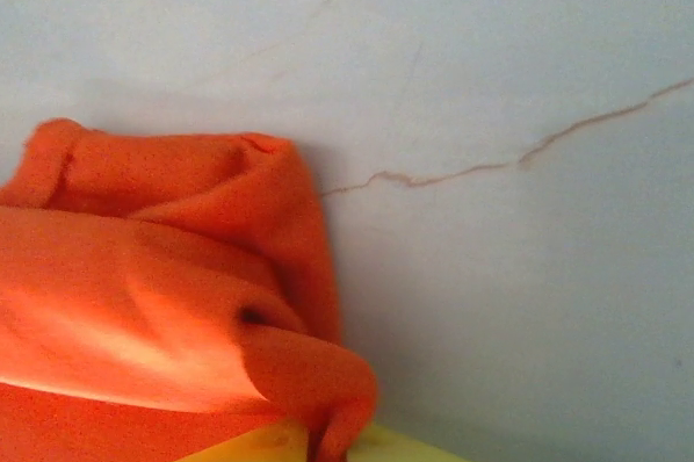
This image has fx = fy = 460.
Give a pixel on the cloth, and its distance along the optical axis in m.
(x=125, y=287), 0.084m
